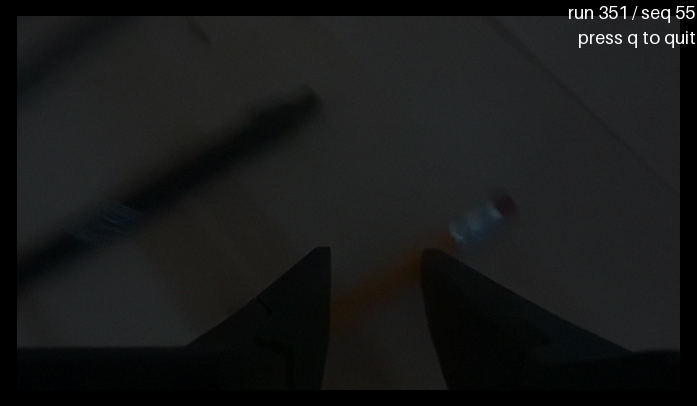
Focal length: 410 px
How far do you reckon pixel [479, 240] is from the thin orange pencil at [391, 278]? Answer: 1.1 inches
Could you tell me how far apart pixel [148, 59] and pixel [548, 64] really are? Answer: 5.1 inches
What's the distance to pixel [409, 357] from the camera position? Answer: 4.5 inches
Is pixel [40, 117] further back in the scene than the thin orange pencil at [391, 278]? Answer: Yep
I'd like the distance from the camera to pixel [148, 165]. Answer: 5.1 inches
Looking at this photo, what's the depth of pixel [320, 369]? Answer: 3.5 inches
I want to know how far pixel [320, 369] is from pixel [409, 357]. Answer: 1.4 inches
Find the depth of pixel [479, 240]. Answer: 4.7 inches
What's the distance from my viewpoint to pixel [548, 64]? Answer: 4.9 inches
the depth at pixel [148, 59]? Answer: 5.4 inches
